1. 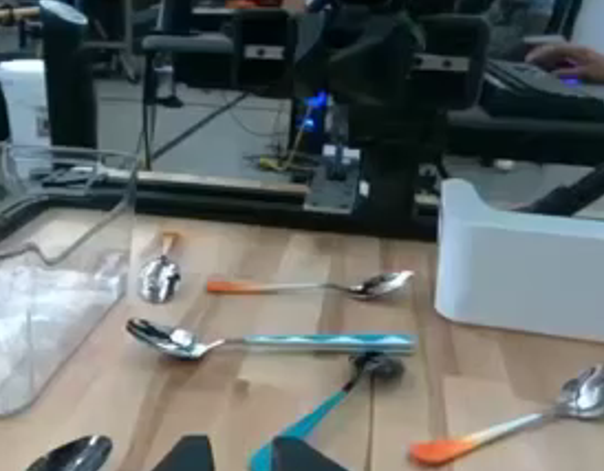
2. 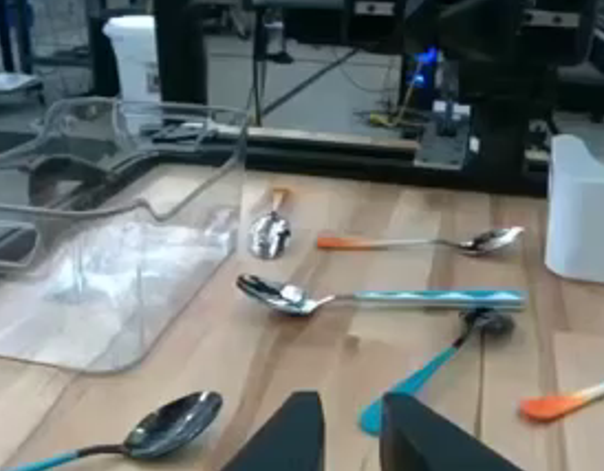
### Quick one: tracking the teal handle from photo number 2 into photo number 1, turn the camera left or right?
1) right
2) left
2

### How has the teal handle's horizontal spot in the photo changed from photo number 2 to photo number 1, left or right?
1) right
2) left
2

